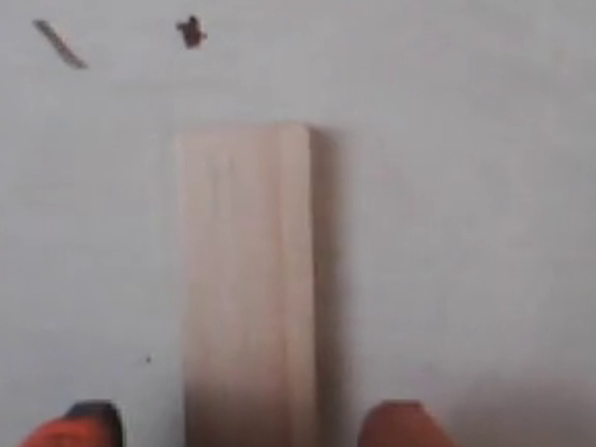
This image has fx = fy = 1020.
Query: Depth to the surface at (588, 88), please.
A: 142 mm
B: 660 mm
C: 237 mm
D: 395 mm
Result: A
Query: Please determine how far apart the surface at (246, 194) and the surface at (364, 304) are.
Result: 22 mm
Query: Camera-to-surface at (34, 82) range?
A: 133 mm
B: 219 mm
Result: A
